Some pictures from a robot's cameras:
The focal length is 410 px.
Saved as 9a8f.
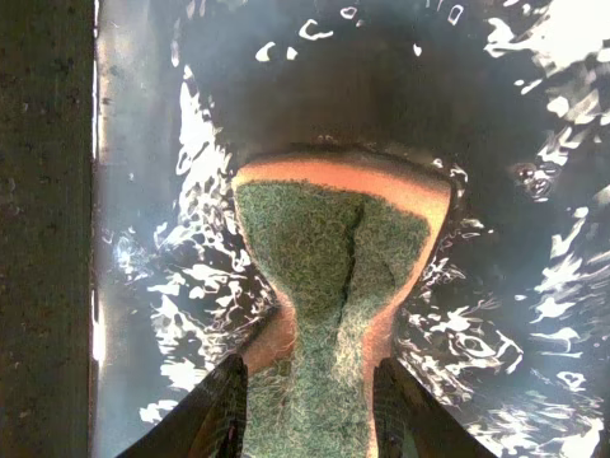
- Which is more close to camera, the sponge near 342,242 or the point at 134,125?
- the sponge near 342,242
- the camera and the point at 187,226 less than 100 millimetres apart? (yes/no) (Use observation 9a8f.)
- no
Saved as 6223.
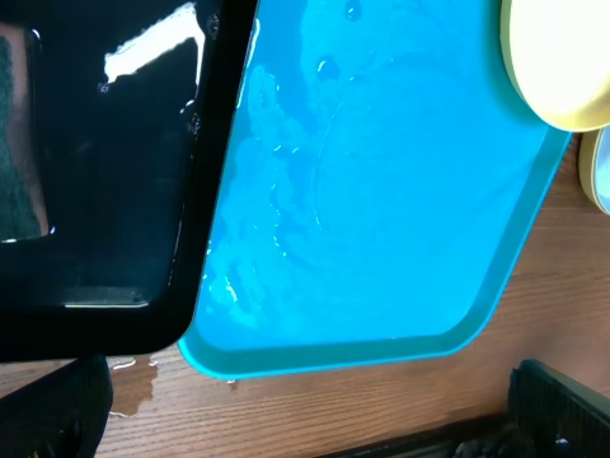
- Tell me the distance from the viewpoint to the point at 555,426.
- 78 millimetres
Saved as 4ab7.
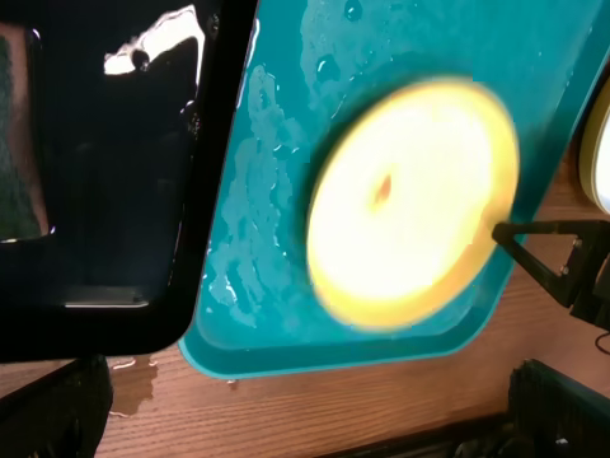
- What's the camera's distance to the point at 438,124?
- 291 millimetres
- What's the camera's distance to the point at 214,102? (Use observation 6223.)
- 216 millimetres
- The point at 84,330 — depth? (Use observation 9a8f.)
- 151 millimetres
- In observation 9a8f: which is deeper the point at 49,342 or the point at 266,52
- the point at 49,342
